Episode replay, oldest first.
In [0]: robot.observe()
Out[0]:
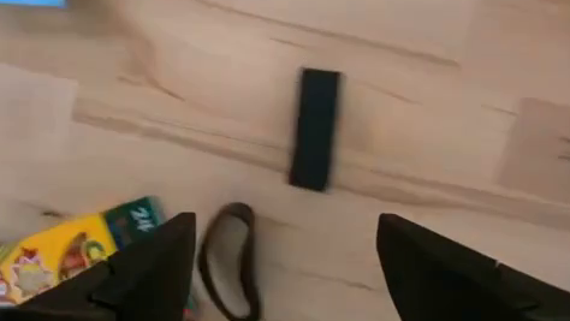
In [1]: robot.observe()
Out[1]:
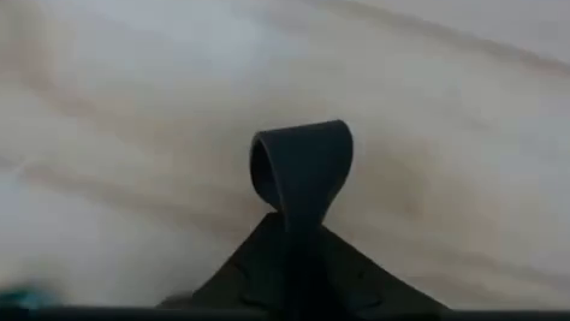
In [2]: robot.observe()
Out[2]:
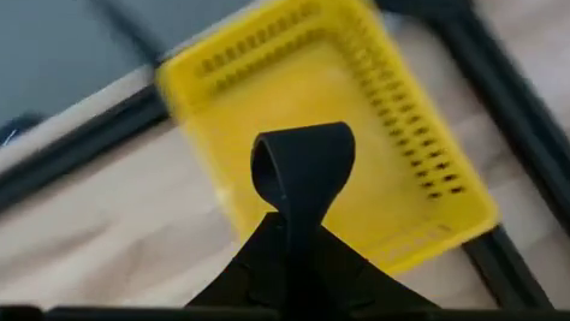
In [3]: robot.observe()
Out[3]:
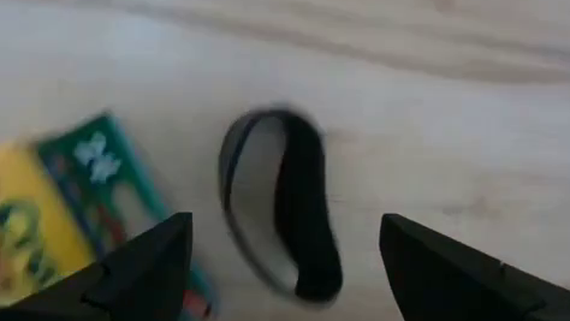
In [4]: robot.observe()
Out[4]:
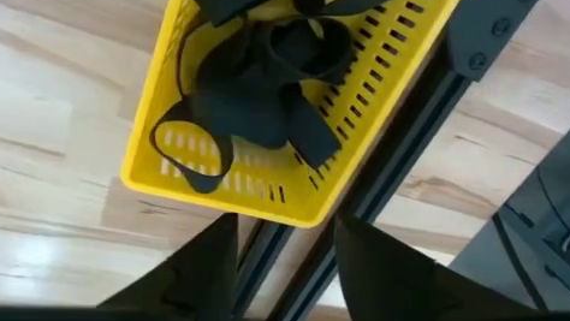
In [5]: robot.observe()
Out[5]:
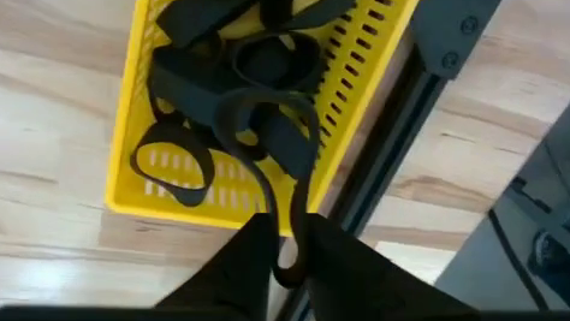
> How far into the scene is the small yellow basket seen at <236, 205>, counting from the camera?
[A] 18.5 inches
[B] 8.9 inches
B
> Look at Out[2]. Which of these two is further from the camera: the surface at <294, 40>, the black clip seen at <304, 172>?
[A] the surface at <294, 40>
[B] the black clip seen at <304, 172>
A
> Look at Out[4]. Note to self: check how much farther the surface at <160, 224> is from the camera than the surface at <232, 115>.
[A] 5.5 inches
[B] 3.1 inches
B
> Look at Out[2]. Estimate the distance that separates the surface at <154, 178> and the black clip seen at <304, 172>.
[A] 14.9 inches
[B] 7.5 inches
B
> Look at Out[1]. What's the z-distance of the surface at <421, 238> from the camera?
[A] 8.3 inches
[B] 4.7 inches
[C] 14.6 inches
B
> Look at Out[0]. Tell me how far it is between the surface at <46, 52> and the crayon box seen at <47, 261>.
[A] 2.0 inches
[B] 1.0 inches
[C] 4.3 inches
C
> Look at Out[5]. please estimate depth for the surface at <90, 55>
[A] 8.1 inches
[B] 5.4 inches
A
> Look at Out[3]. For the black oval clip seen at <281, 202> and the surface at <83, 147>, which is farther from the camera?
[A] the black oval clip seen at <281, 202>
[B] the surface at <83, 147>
A
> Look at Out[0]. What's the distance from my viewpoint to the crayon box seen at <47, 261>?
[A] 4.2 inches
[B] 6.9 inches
B
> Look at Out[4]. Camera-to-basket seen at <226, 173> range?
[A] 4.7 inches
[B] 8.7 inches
B
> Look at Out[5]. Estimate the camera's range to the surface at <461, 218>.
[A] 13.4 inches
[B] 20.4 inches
A
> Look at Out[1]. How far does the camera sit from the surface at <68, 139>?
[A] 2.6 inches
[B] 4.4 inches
B
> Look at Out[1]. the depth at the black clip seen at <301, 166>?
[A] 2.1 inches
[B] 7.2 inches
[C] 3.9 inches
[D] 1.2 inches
C
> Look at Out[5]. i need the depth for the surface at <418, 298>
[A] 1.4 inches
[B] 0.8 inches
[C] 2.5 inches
C
